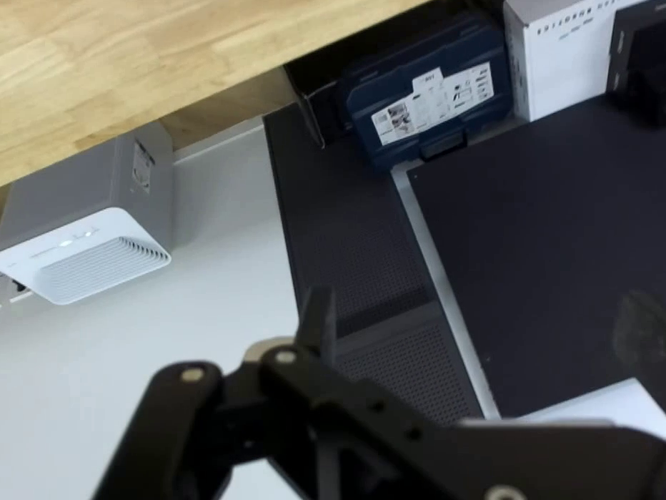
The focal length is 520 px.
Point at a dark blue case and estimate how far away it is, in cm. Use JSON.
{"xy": [464, 44], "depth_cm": 113.1}
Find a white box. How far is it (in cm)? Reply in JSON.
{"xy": [559, 16], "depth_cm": 104.5}
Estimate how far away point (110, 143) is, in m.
1.320
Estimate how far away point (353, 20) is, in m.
0.797
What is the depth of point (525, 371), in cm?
96.2
